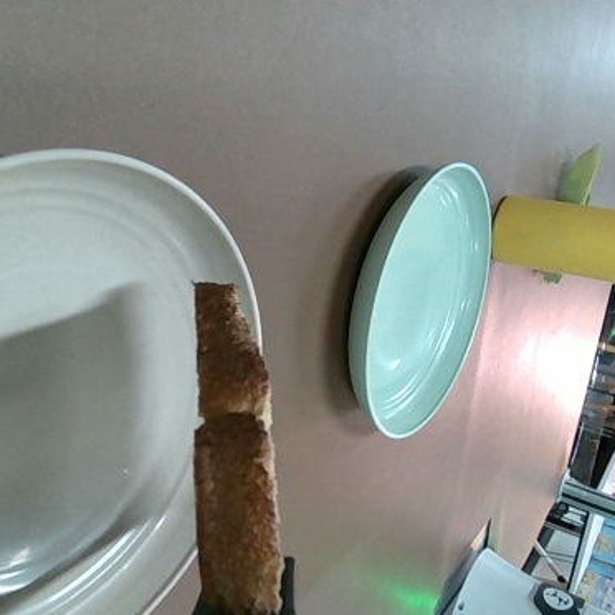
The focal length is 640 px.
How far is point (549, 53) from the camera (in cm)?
62.2
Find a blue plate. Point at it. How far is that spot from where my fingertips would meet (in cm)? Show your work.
Where the fingertips would meet: pixel (252, 594), depth ≈ 16.4 cm
Blue plate: pixel (425, 271), depth ≈ 49.3 cm
Ahead = object depth − fingertip depth = 49.3 − 16.4 = 32.9 cm
Right of the fingertips ≈ 11.3 cm
Down from the fingertips ≈ -12.4 cm
Total distance = √(ahead² + right² + down²) = √(32.9² + 11.3² + (-12.4)²) = 36.9 cm
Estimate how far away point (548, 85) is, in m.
0.641
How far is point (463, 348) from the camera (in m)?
0.559
